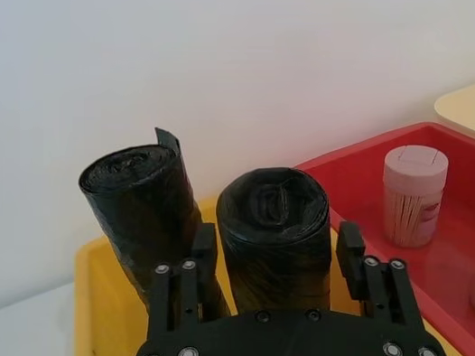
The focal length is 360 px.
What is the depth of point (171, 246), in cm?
17.3
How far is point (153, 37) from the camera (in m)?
0.284
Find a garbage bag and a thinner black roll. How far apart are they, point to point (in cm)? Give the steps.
Garbage bag: at (274, 221), depth ≈ 14.2 cm
Thinner black roll: at (140, 197), depth ≈ 15.2 cm
Difference across the image ≈ 5.8 cm
Depth difference = 15.2 - 14.2 = 1.0 cm
Straight-line distance = √(difference across the image² + depth difference²) = √(5.8² + 1.0²) = 5.9 cm
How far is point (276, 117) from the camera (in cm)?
36.9
